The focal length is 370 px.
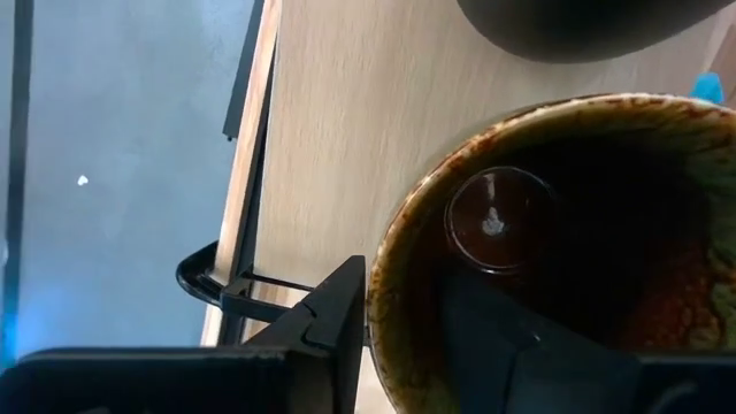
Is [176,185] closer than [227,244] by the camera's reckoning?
No

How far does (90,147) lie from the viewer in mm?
1256

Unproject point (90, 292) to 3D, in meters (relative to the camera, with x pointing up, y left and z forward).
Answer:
(-0.310, 1.054, 1.386)

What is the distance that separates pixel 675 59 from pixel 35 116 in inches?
67.50

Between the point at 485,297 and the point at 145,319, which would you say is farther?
the point at 145,319

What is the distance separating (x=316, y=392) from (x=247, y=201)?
0.325 m

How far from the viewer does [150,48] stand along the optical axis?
114.8cm

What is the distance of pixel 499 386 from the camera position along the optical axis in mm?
64

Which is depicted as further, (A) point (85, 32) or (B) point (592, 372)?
(A) point (85, 32)

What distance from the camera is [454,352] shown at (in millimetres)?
85

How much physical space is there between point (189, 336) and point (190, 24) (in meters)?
1.054

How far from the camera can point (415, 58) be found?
0.184 metres

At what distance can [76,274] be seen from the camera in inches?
54.27

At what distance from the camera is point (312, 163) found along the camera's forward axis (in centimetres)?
20.1

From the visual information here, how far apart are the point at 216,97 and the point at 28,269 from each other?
104.7 centimetres

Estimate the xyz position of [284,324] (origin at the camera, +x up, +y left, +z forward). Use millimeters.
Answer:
(-20, 15, 66)

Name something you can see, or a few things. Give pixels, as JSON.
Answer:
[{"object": "brown mug", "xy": [541, 243]}]

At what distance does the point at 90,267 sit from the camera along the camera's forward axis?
4.467 feet
